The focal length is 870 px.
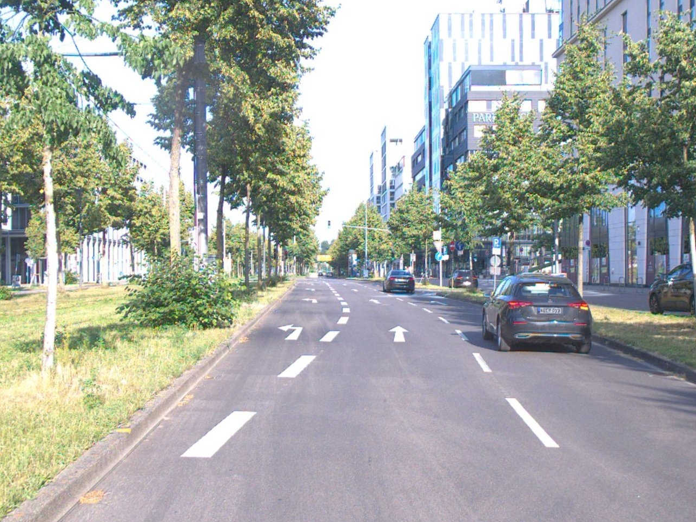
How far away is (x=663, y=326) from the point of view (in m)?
21.4

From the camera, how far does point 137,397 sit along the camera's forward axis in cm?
907

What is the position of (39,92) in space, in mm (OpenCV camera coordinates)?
(-3223, -1677, 9109)

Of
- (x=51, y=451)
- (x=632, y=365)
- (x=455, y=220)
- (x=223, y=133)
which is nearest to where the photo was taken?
(x=51, y=451)

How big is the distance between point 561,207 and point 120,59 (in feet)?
69.0

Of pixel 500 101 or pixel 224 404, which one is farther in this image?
pixel 500 101

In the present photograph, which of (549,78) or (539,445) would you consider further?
(549,78)

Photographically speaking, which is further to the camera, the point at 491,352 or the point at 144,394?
the point at 491,352

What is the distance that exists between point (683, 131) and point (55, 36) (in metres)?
13.6

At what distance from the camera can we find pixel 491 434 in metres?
8.42

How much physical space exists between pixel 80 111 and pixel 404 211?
70156 millimetres

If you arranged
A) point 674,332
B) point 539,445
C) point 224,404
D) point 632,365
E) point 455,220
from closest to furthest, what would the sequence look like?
point 539,445 < point 224,404 < point 632,365 < point 674,332 < point 455,220

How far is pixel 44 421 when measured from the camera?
7.61m

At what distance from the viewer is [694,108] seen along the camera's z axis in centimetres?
1913

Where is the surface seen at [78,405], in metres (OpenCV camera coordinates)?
(-2.62, 1.34, 8.46)

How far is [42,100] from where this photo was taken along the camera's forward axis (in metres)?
8.68

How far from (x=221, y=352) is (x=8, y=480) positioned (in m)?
9.37

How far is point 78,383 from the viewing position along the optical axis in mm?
9400

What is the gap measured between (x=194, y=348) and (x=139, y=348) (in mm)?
1341

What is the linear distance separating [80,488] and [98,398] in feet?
8.09

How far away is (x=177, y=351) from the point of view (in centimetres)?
1362

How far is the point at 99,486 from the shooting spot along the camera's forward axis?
6087 mm

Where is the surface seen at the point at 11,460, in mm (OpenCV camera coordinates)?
(-2335, 1318, 6033)
